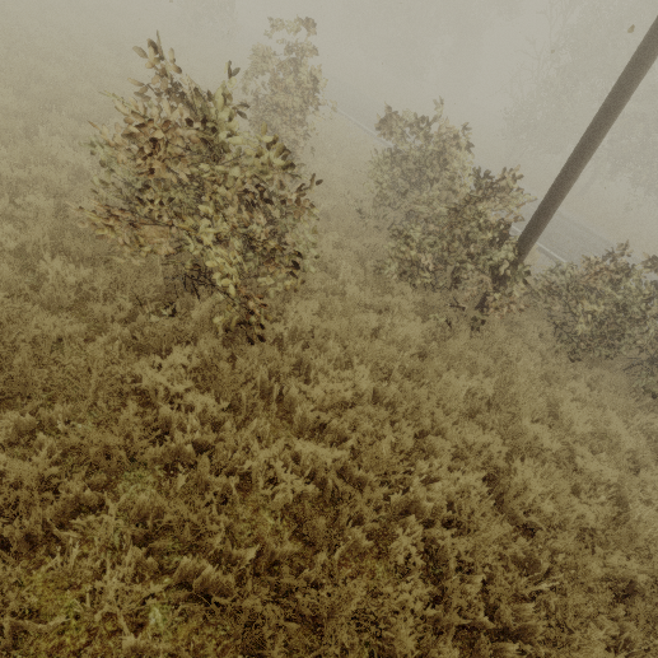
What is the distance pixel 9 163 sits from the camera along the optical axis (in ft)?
21.9

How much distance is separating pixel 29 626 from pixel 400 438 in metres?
3.83

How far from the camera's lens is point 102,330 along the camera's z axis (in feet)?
16.4

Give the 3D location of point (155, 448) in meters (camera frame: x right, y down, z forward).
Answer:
(-1.65, 1.15, 3.75)

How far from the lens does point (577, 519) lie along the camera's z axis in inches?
189

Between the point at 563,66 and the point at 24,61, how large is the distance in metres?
24.5

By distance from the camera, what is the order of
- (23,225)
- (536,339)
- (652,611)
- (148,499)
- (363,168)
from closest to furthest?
(148,499)
(652,611)
(23,225)
(536,339)
(363,168)

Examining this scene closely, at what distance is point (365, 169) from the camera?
45.1 ft

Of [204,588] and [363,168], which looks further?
[363,168]

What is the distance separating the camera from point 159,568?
3202mm

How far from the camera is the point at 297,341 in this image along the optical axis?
603 centimetres

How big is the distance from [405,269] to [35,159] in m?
6.49

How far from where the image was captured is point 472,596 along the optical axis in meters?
3.67

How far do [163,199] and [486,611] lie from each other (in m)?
5.42

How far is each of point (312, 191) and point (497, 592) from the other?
455cm

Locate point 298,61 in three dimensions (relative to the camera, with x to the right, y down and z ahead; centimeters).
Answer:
(-62, -524, 844)

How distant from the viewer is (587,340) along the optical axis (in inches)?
303

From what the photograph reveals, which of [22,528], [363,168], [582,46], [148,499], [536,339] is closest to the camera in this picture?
[22,528]

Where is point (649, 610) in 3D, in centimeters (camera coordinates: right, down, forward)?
(343, 302, 427)

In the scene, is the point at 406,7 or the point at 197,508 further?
the point at 406,7

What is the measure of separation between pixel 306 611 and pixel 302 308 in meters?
3.83
